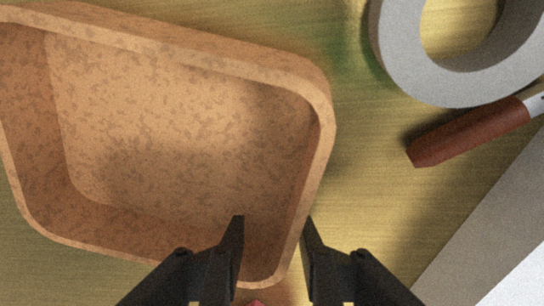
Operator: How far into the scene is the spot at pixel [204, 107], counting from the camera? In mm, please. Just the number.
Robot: 125
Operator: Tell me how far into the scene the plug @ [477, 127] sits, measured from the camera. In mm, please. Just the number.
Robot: 106
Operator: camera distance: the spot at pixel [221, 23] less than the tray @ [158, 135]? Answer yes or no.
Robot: Yes.
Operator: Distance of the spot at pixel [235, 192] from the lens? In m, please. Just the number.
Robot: 0.146
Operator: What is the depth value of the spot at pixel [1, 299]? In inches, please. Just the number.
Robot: 9.2
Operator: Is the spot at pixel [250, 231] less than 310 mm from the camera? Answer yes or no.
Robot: Yes.
